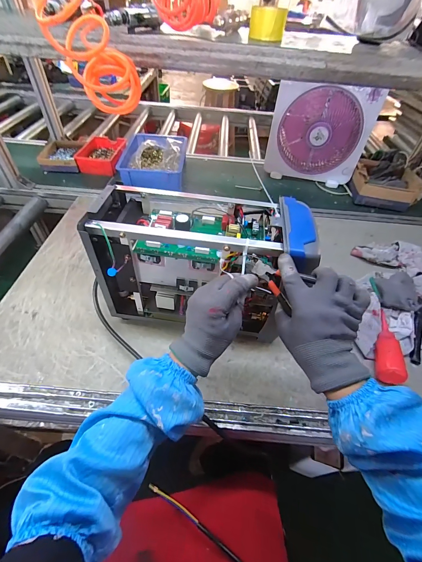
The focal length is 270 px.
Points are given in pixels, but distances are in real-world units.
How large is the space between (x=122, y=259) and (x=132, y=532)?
1.577ft

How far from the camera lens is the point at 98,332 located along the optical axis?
0.56m

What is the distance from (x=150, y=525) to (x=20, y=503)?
0.33 m

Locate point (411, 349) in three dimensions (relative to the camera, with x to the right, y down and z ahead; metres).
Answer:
(0.418, 0.144, 0.557)

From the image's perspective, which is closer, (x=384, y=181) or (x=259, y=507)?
(x=259, y=507)

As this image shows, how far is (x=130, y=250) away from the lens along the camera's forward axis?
1.417ft

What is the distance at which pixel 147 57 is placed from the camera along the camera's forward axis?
642 mm

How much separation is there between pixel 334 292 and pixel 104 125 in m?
1.48

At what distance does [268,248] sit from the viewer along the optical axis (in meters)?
0.40

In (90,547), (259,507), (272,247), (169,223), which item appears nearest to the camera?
(90,547)

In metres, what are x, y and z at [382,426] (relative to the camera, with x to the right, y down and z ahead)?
(0.168, 0.143, 0.261)

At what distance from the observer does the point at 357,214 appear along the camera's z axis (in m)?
0.93

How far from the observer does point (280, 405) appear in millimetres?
477

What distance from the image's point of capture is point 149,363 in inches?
13.64

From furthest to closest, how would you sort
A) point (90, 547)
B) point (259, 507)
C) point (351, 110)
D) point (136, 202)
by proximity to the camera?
1. point (351, 110)
2. point (259, 507)
3. point (136, 202)
4. point (90, 547)

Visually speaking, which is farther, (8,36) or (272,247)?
(8,36)

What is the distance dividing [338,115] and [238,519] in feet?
3.83

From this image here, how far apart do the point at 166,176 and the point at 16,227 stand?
0.48 m

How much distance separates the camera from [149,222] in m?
0.45

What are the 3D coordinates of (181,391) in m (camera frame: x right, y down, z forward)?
(-0.034, 0.126, 0.303)

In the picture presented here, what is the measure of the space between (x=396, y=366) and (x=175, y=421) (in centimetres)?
43.8

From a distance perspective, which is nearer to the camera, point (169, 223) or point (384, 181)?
point (169, 223)

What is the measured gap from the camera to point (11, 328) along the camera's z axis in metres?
0.55
